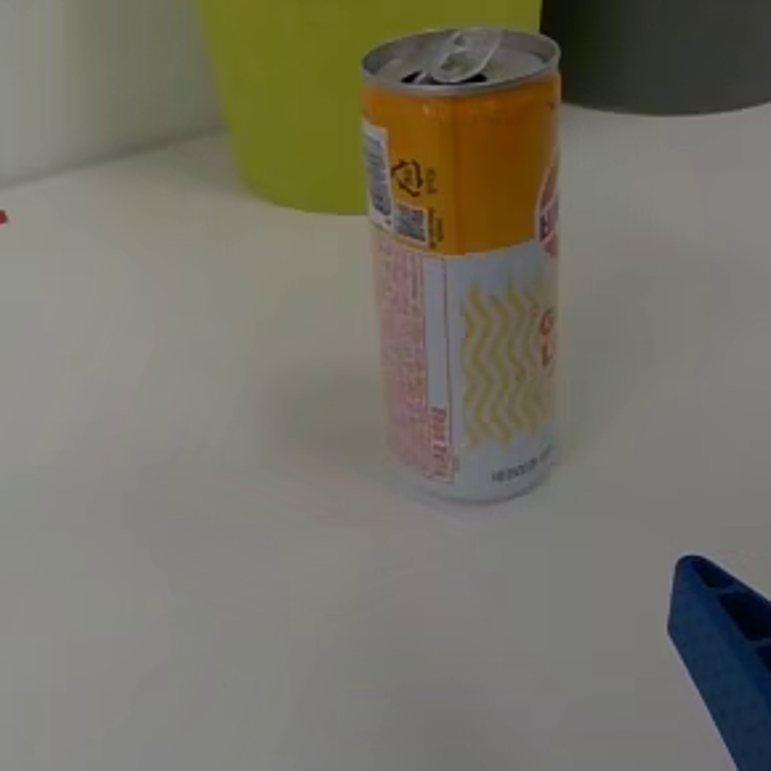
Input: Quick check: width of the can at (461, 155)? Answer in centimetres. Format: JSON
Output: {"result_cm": 5.1}
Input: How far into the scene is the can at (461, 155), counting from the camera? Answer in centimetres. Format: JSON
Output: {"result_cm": 26.1}
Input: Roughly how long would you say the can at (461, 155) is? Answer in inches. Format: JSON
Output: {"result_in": 5.4}
